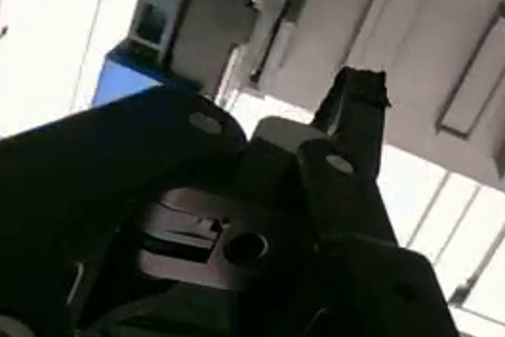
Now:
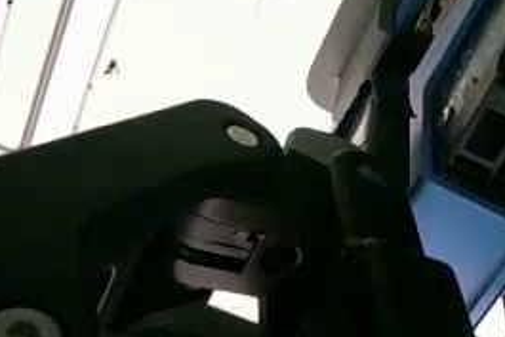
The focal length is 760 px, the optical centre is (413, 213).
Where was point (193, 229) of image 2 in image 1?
moved
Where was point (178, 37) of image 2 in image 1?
[54, 2]
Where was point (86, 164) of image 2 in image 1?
on the gripper
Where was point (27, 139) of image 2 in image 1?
out of view
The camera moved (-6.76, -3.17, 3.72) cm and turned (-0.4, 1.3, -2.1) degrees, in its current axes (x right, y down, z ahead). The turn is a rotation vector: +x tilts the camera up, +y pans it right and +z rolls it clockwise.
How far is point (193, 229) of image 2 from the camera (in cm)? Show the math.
Match in image 1: it moved, so can't triangulate
Estimated depth ≈ 10.2 cm
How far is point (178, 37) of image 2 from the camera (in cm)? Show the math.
Match in image 1: (54, 2)
Lens distortion: small
With the camera's turn undone = (54, 2) rotated by (0.4, -1.3, 2.1) degrees = (40, -20)
Disparity in x = 40 - 178 = -138 px
Pixels from centre = 40 - 413 = -373 px
Depth = (focal length × move right - pixels from centre × move ahead) / disparity = (760 × (-6.76) - (-373) × 3.72) / (-138) = (-5137.6 - (-1387.56)) / (-138) = -3750.04 / (-138) = 27.2 cm
